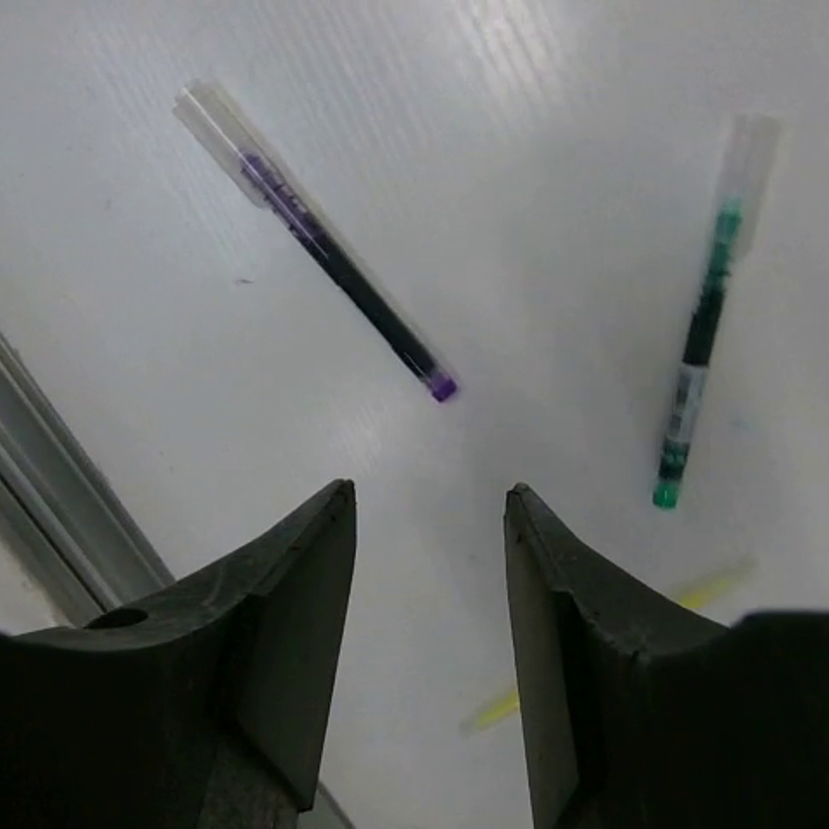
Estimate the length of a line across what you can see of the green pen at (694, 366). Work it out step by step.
True size ≈ 14.2 cm
Endpoints: (658, 507), (760, 116)
Size in pixels = √((760 - 658)² + (507 - 116)²) = 404 px
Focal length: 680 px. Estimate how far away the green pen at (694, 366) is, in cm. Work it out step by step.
Distance = focal length × true size / size in pixels = 680 × 14.2 / 404 = 23.9 cm
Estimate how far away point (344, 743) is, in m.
0.341
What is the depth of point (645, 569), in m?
0.281
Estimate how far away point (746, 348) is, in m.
0.243
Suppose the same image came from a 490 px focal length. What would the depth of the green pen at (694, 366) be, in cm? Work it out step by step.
Distance = focal length × true size / size in pixels = 490 × 14.2 / 404 = 17.2 cm
